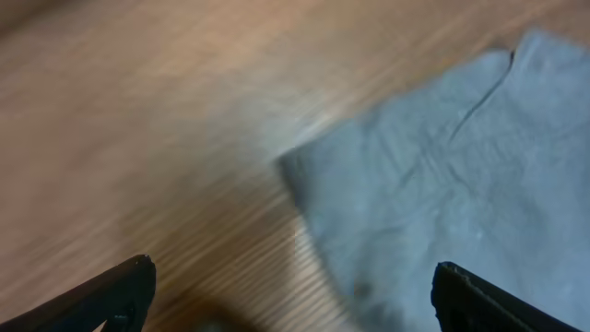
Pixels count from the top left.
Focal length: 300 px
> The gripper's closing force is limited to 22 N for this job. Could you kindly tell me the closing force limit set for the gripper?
It is 22 N.
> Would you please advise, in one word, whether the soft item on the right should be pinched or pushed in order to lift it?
Pinched
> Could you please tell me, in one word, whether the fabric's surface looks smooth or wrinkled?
Wrinkled
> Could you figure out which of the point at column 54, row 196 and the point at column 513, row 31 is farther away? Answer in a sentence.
Of the point at column 54, row 196 and the point at column 513, row 31, the one sitting further away is the point at column 513, row 31.
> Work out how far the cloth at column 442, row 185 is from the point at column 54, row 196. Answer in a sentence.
The distance of the cloth at column 442, row 185 from the point at column 54, row 196 is about 8.9 inches.
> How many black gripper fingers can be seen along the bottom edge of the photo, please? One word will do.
Two
